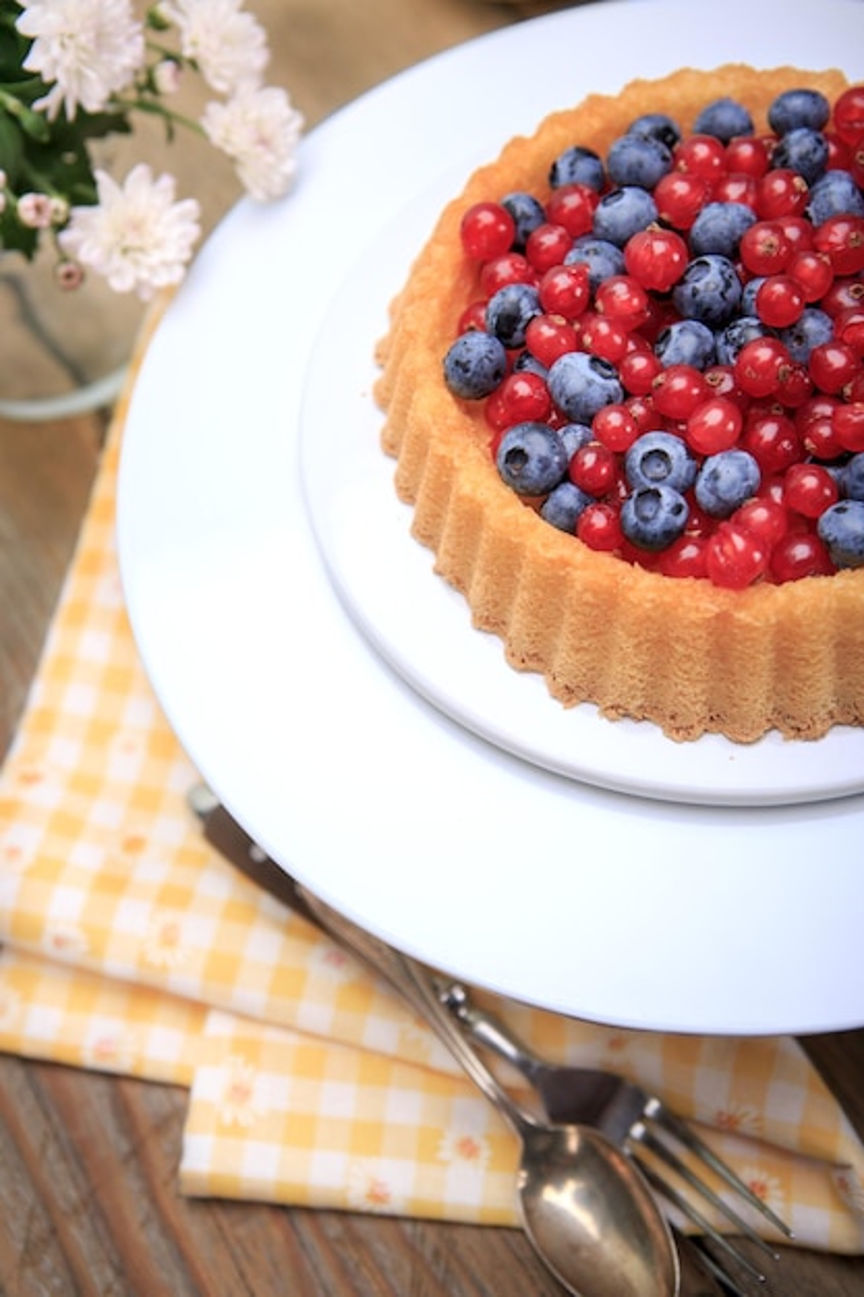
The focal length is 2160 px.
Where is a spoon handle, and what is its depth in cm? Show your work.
Location: (417, 999)
Opposite edges: (297, 883), (533, 1123)
Apparent span = √((533 - 297)² + (1123 - 883)²) = 337 px
Real span ≈ 8.8 cm
Depth = focal length · real span / apparent span = 2160 · 8.8 / 337 = 56.4 cm
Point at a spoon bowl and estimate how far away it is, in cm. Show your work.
Location: (593, 1215)
Opposite edges: (523, 1126), (651, 1295)
Apparent span = √((651 - 523)² + (1295 - 1126)²) = 212 px
Real span ≈ 5.3 cm
Depth = focal length · real span / apparent span = 2160 · 5.3 / 212 = 54.0 cm
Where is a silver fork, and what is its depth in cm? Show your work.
Location: (626, 1128)
Opposite edges: (436, 983), (775, 1252)
Apparent span = √((775 - 436)² + (1252 - 983)²) = 433 px
Real span ≈ 11.2 cm
Depth = focal length · real span / apparent span = 2160 · 11.2 / 433 = 55.9 cm
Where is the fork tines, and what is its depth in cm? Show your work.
Location: (697, 1182)
Opposite edges: (643, 1111), (773, 1258)
Apparent span = √((773 - 643)² + (1258 - 1111)²) = 196 px
Real span ≈ 5.0 cm
Depth = focal length · real span / apparent span = 2160 · 5.0 / 196 = 55.1 cm
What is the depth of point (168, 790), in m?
0.614
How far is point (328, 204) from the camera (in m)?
0.632
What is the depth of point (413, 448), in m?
0.560
